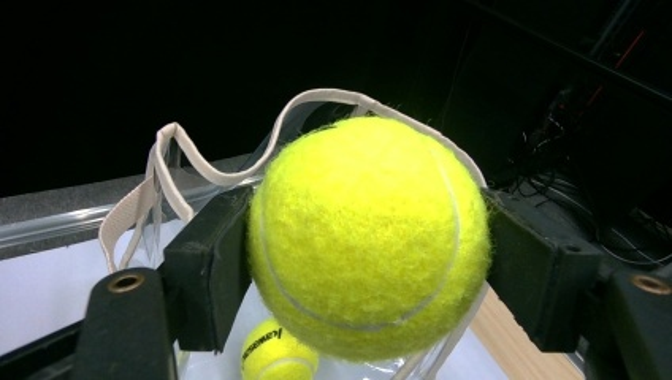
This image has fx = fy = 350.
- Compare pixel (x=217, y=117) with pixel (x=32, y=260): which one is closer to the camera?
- Pixel (x=32, y=260).
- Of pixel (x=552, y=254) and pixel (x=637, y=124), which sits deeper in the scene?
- Pixel (x=637, y=124).
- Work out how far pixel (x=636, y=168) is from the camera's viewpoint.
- 128.1 cm.
